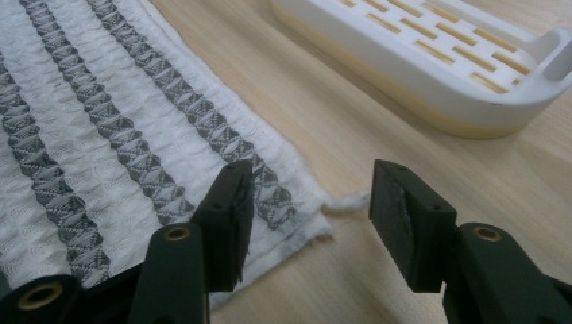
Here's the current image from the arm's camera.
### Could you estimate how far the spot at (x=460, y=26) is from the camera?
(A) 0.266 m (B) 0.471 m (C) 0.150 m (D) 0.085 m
(C) 0.150 m

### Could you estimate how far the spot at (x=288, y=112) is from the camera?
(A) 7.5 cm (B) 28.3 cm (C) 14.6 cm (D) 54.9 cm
(C) 14.6 cm

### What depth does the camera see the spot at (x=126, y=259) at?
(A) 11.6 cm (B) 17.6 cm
(A) 11.6 cm

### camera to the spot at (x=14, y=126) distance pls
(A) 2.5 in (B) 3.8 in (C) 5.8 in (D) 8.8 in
(C) 5.8 in

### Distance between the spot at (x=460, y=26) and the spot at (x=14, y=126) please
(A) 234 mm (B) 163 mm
(A) 234 mm

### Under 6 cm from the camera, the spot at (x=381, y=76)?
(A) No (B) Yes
(A) No

